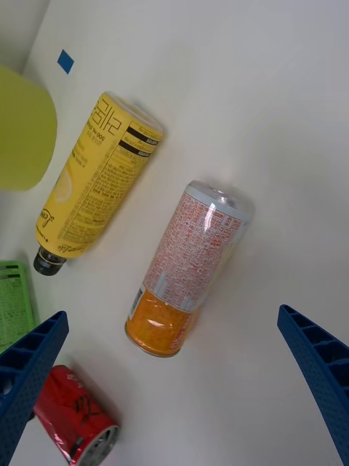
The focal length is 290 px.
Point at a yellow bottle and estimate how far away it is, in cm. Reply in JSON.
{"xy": [97, 187], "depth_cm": 25.9}
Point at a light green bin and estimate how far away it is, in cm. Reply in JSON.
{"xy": [21, 129], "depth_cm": 35.3}
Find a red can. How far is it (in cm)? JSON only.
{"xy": [75, 423], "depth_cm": 26.9}
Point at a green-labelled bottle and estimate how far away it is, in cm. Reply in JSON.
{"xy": [14, 305], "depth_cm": 37.1}
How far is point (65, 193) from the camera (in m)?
0.27
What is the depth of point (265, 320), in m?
0.22
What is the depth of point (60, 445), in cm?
26.2
